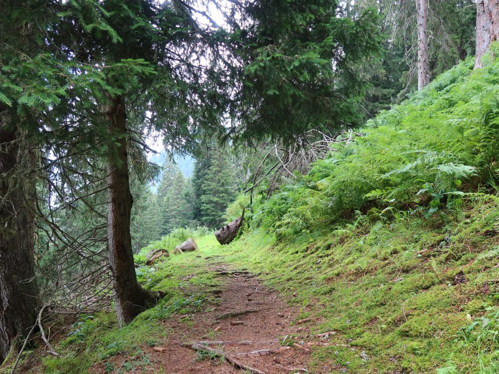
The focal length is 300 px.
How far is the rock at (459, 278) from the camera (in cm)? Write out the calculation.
Edge pixels: (451, 281), (466, 281)
True size ≈ 12.5 cm
Apparent size = 466 − 451 = 15 px
Depth = focal length × true size / apparent size = 300 × 12.5 / 15 = 250.0 cm
